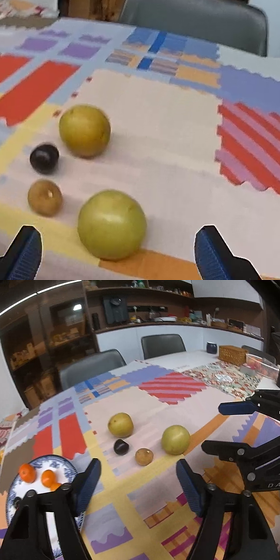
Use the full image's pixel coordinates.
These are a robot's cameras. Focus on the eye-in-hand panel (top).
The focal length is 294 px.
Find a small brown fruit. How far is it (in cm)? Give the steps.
Location: (44, 198)
Edge pixels: (45, 179), (45, 216)
Apparent span = 216 − 179 = 37 px
Physical span ≈ 2.8 cm
Distance from the camera = focal length × physical span ÷ apparent span = 294 × 2.8 ÷ 37 = 22.2 cm
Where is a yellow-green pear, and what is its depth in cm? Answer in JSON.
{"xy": [112, 225], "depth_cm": 18.3}
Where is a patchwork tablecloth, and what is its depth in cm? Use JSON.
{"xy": [161, 119], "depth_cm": 34.7}
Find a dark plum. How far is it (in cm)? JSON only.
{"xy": [44, 157], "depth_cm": 25.1}
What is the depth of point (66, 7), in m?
1.293
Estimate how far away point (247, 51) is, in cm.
62.7
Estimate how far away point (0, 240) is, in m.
0.204
